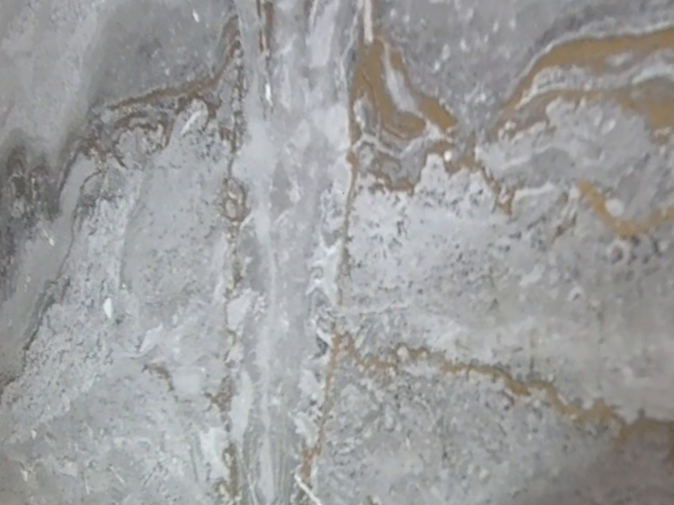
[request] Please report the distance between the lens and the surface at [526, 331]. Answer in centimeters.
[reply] Roughly 9.2 cm from the viewpoint.
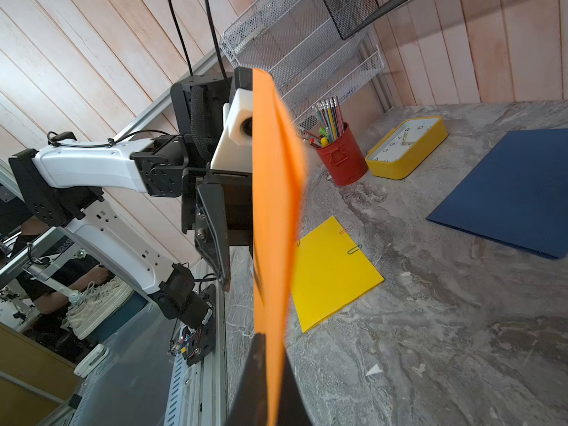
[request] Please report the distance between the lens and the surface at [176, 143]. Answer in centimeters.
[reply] Roughly 27.5 cm from the viewpoint.
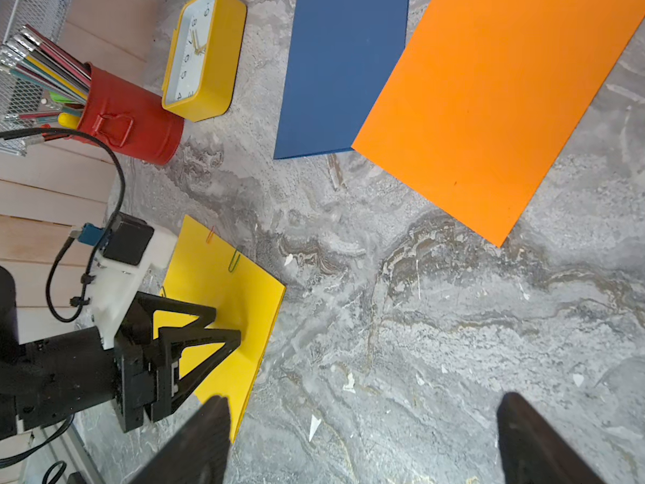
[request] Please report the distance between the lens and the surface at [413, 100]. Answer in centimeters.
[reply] Roughly 28.0 cm from the viewpoint.
